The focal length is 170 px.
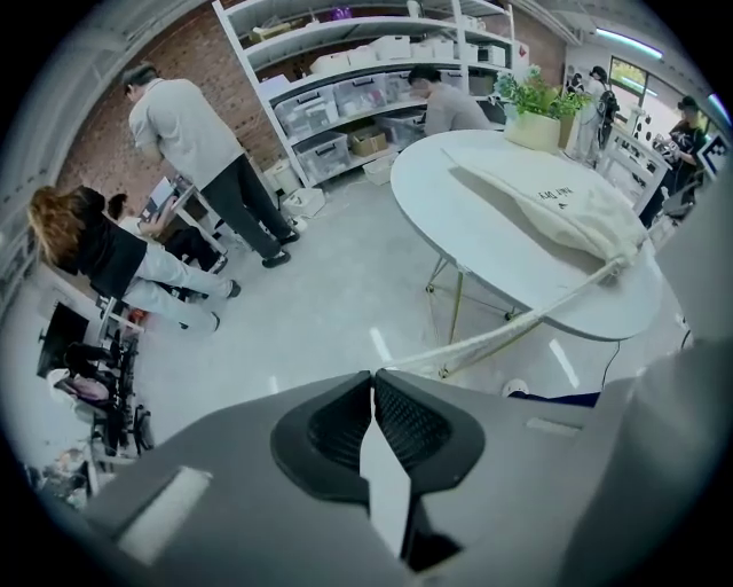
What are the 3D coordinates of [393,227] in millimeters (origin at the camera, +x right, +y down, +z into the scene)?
(157, -407, 1098)

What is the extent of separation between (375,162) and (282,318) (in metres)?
1.523

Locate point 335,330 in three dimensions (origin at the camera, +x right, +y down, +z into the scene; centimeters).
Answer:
(-17.3, 20.7, 84.1)

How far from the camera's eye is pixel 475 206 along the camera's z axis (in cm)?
16.6

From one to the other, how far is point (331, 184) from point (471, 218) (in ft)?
6.132

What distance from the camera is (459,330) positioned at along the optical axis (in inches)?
27.43

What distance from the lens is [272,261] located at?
1.159m

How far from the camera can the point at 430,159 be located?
9.43 inches

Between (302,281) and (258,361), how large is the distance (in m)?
0.550

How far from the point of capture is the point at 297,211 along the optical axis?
4.624ft

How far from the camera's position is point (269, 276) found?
1.157 m

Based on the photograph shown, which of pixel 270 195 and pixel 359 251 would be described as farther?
pixel 270 195

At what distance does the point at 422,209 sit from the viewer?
18.3cm

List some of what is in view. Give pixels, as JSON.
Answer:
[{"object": "taut drawstring", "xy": [537, 313]}]

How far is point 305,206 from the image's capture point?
1335mm

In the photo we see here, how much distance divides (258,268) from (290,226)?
0.425 meters

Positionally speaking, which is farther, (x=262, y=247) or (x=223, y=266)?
(x=223, y=266)
